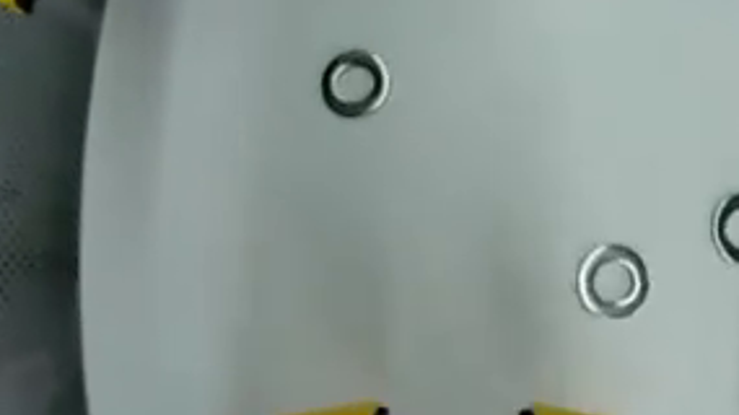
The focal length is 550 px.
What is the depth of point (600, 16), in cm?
15.0
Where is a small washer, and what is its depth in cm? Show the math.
Location: (353, 60)
Edges: (322, 84), (390, 84)
Apparent span = 390 - 322 = 68 px
Real span: about 1.9 cm
Depth = focal length * real span / apparent span = 550 * 1.9 / 68 = 15.4 cm
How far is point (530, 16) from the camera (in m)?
0.152
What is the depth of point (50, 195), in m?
0.163
